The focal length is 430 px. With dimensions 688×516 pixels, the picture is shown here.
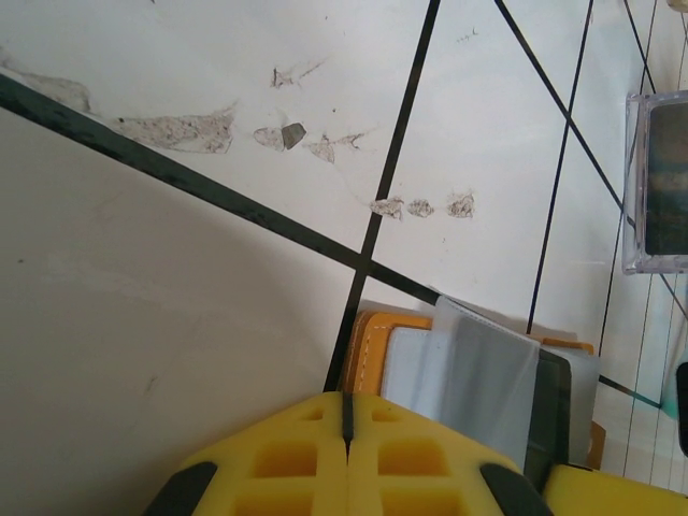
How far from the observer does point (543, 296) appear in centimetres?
17.6

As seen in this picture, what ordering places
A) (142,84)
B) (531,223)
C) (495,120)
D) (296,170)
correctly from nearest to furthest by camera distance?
1. (142,84)
2. (296,170)
3. (495,120)
4. (531,223)

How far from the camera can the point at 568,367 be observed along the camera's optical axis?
0.174m

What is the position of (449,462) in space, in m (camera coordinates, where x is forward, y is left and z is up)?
(0.064, -0.016, -0.031)

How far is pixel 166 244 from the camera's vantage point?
0.226 feet

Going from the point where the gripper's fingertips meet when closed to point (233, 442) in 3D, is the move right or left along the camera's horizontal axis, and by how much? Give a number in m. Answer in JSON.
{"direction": "left", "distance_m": 0.019}

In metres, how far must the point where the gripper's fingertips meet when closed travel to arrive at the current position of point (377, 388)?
0.011

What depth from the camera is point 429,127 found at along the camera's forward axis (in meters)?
0.116

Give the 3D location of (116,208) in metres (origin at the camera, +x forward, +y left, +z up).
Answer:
(0.063, 0.034, 0.008)

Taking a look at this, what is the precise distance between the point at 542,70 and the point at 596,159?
74mm

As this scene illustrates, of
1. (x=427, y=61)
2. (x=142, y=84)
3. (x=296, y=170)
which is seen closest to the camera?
(x=142, y=84)

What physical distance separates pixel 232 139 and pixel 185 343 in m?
0.037

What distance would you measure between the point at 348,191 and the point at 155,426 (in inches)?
2.36

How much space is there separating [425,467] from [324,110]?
72 millimetres

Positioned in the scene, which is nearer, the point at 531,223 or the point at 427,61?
the point at 427,61

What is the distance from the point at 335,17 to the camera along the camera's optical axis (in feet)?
0.298

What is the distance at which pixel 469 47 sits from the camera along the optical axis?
0.127 meters

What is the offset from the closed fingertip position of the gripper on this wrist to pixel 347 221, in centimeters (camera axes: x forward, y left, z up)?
(0.3, 0.0, 4.3)

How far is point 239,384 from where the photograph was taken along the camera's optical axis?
0.080 m

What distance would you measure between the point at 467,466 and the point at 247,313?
45mm

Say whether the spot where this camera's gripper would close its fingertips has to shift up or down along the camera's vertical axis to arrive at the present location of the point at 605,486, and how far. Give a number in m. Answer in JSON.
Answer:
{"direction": "down", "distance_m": 0.033}

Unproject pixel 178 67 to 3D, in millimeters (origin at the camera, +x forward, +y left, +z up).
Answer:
(69, 26, 31)

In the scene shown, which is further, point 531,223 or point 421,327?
point 531,223

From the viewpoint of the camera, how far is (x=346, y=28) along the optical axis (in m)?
0.093

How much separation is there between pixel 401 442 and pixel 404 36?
0.309 ft

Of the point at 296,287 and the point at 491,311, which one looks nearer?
the point at 296,287

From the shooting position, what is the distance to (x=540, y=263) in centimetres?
17.2
